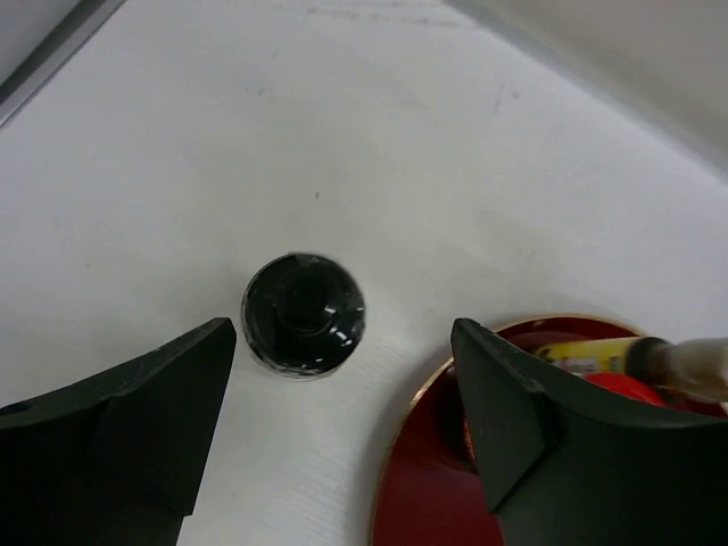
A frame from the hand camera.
Question: What depth does the camera see the spot at <380, 387> at? Use a full sentence.
Answer: The depth of the spot at <380, 387> is 0.310 meters.

Question: Give an estimate of the distance between the spot at <171, 150> and the spot at <69, 286>. Use a full sentence.
Answer: A string stretched from the spot at <171, 150> to the spot at <69, 286> would measure 0.116 meters.

Question: So is the spot at <362, 514> further from the camera than 0.6 meters, would you say?
Answer: No.

Question: Say the depth of the spot at <69, 286>. Use a full sentence.
Answer: The range from the camera to the spot at <69, 286> is 0.288 meters.

